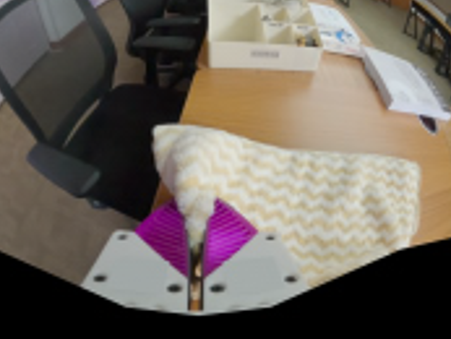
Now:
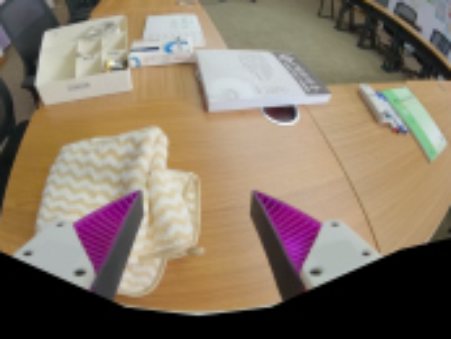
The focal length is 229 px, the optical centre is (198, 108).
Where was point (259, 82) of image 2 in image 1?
[415, 90]
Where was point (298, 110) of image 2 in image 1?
[436, 123]
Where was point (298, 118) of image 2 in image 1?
[437, 130]
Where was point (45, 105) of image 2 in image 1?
[210, 67]
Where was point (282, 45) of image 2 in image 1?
hidden
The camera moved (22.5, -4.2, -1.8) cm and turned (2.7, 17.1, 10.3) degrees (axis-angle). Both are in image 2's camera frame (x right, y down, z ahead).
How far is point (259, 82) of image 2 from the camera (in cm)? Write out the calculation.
Same point in image 1: (415, 90)
Lens distortion: too large to triangulate
Depth by eye ≈ 46.9 cm
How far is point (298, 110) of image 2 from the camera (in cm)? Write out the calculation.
Same point in image 1: (436, 123)
Lens distortion: too large to triangulate
Depth by eye ≈ 44.1 cm
